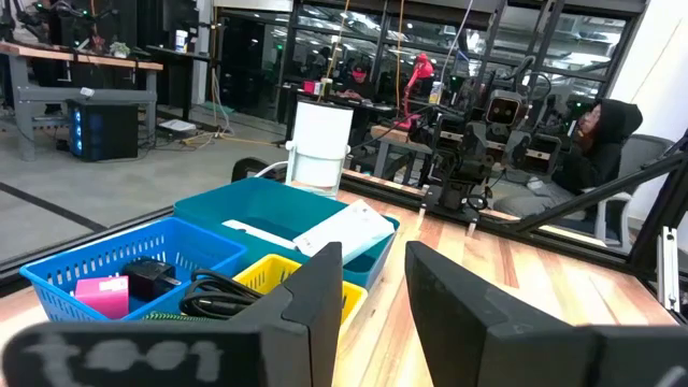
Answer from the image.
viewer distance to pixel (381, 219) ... 1.6 ft
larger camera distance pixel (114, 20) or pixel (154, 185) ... pixel (114, 20)
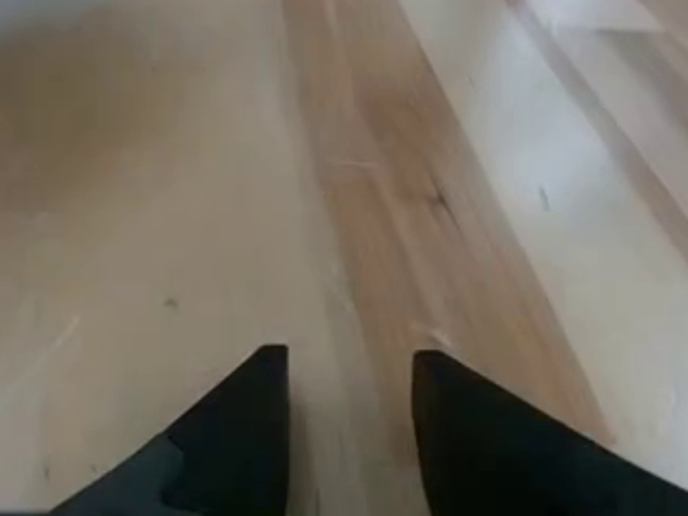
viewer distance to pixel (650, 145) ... 0.6 ft
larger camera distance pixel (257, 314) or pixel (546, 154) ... pixel (546, 154)
